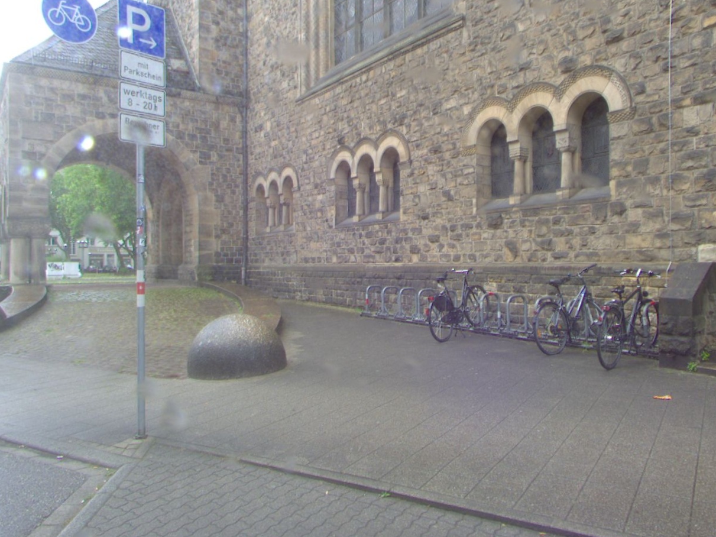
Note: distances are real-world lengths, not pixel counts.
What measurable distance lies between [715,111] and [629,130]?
3.90 feet

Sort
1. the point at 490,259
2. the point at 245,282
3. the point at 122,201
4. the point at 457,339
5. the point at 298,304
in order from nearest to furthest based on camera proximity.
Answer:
the point at 457,339 < the point at 490,259 < the point at 298,304 < the point at 245,282 < the point at 122,201

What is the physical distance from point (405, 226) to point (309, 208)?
15.2ft

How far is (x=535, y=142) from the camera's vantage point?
10467mm

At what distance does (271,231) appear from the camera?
19.2 m

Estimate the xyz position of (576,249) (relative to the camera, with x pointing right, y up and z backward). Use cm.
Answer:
(352, 29, -923)

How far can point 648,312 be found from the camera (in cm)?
734

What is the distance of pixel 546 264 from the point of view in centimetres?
976

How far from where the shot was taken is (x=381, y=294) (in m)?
13.0

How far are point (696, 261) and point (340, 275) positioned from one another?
29.4 ft

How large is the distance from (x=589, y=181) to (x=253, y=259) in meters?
13.2

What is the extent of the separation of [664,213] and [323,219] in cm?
974

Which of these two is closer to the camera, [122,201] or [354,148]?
[354,148]

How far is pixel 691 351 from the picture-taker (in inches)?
256

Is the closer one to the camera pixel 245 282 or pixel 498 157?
pixel 498 157

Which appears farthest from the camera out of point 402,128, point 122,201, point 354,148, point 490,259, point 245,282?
point 122,201

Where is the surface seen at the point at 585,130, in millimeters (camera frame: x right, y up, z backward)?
(3802, 2216, -9512)

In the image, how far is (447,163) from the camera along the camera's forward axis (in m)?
11.9

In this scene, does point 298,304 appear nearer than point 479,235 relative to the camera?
No

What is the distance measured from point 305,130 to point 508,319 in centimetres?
926

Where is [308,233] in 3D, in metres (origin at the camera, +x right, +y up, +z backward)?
(-1.41, 0.96, -16.81)

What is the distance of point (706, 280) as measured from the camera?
21.9 ft

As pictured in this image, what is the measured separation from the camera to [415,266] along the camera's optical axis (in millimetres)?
12541
